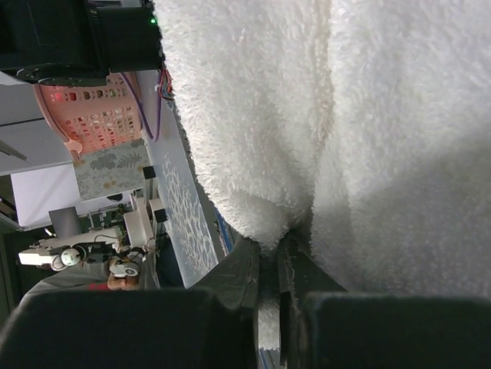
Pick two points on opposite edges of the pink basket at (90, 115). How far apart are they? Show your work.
Actual size ≈ 16.2 cm
Edges: (49, 124), (132, 96)
Size in pixels = √((132 − 49)² + (124 − 96)²) = 88 px
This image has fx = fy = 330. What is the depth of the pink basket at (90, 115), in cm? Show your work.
Depth = focal length × actual size / size in pixels = 330 × 16.2 / 88 = 60.8 cm
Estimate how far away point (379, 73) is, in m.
0.091
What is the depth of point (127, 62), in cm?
34.2
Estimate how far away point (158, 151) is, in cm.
63.8
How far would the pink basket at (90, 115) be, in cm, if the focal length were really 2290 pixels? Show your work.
Depth = focal length × actual size / size in pixels = 2290 × 16.2 / 88 = 421.6 cm
